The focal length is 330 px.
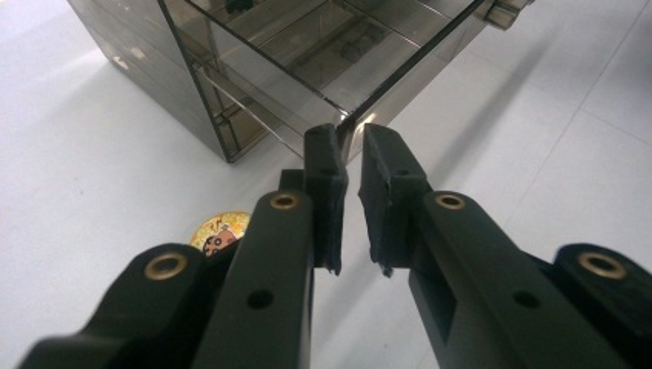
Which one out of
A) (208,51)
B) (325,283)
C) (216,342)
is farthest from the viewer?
(325,283)

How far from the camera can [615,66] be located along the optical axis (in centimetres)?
24.2

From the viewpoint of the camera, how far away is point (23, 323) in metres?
0.15

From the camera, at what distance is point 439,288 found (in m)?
0.07

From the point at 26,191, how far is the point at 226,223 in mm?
118

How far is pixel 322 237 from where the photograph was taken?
0.284 feet

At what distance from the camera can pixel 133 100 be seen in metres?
0.22

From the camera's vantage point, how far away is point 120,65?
21.5cm

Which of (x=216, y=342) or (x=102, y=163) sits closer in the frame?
(x=216, y=342)

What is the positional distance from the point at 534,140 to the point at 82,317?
0.873ft

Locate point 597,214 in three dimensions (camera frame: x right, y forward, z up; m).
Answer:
(0.152, 0.184, -0.017)

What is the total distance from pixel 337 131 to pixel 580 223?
162mm

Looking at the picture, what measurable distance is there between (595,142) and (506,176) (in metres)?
0.07

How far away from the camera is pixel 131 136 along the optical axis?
0.667 feet

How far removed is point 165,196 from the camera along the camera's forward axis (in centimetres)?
18.4

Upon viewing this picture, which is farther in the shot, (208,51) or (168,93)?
(168,93)

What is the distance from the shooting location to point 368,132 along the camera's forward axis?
0.10 m

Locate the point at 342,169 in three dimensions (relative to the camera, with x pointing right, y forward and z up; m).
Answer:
(0.005, 0.085, 0.004)

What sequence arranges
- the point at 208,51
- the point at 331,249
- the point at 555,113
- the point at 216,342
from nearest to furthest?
1. the point at 216,342
2. the point at 331,249
3. the point at 208,51
4. the point at 555,113

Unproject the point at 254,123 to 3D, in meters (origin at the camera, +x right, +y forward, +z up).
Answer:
(-0.039, 0.186, 0.034)

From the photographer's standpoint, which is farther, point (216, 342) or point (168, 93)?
point (168, 93)

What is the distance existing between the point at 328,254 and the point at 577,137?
0.21m

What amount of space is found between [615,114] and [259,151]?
0.23 meters
